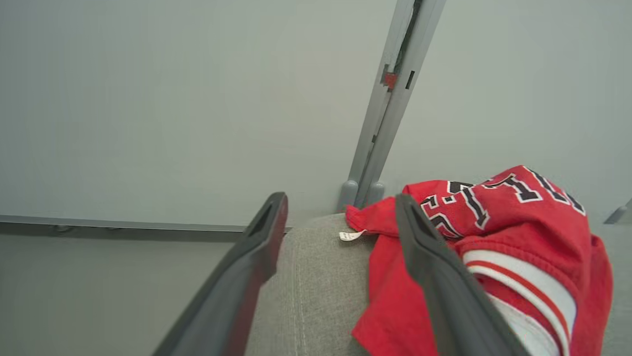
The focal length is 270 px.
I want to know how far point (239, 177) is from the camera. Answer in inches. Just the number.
23.4
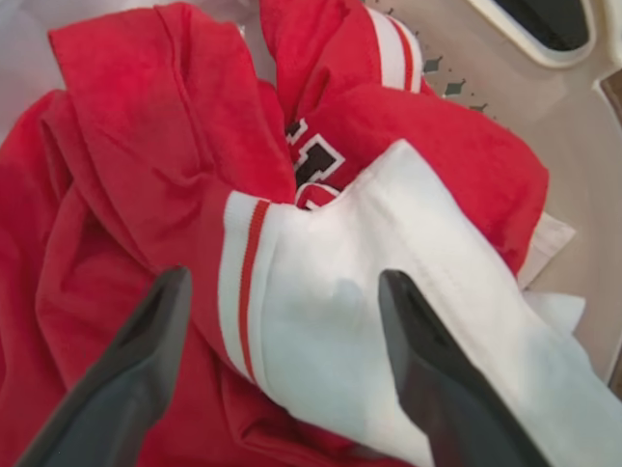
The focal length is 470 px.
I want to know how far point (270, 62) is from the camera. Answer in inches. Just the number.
6.6
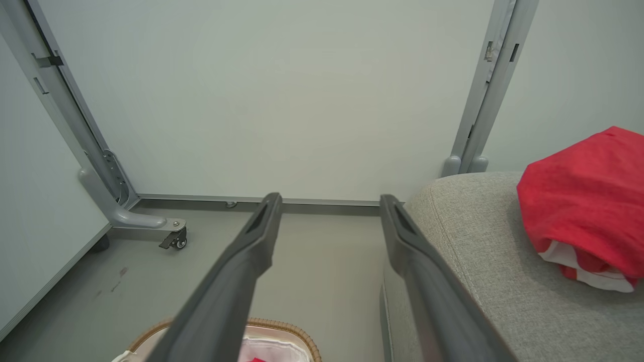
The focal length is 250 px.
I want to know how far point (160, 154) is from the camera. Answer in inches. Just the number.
27.1
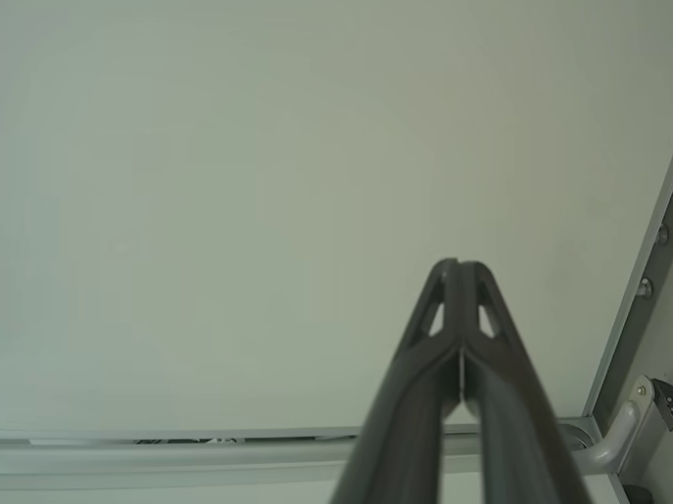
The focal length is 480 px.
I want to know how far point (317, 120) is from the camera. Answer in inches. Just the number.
24.5
